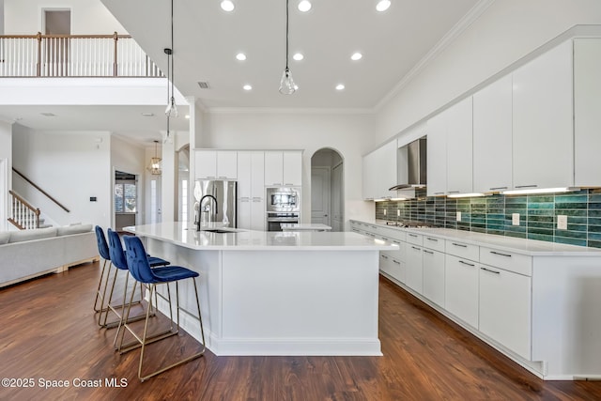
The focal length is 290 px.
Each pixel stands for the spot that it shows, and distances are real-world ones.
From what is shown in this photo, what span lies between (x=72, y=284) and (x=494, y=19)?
20.5ft

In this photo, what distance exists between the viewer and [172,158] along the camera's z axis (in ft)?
25.7

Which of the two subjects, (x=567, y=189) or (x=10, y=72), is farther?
(x=10, y=72)

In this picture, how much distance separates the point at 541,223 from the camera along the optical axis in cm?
243

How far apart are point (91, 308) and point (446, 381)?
368 cm

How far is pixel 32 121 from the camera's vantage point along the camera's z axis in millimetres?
7062

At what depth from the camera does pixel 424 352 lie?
7.84ft

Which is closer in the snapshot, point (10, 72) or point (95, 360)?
point (95, 360)

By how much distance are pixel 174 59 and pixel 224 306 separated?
3484 mm

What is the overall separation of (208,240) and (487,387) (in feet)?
7.40

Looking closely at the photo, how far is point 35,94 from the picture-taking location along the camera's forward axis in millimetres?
5785

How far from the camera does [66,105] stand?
19.2ft

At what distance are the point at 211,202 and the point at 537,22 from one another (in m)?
4.89

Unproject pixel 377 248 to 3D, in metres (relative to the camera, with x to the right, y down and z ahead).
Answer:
(0.57, 0.36, 2.16)

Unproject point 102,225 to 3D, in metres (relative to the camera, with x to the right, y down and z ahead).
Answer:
(-5.70, 0.73, 8.38)

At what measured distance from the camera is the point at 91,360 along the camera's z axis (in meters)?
2.27

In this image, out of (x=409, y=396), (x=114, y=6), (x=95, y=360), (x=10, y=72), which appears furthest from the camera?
(x=10, y=72)

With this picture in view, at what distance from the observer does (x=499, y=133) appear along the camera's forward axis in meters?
2.51

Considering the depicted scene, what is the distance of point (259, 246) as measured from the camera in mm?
2152

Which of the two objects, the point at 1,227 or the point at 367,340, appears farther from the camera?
the point at 1,227

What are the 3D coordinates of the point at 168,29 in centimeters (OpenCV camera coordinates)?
(-151, -196, 333)

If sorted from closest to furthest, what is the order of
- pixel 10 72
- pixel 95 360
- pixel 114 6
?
pixel 95 360, pixel 114 6, pixel 10 72

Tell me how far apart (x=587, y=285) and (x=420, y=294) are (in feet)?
5.73
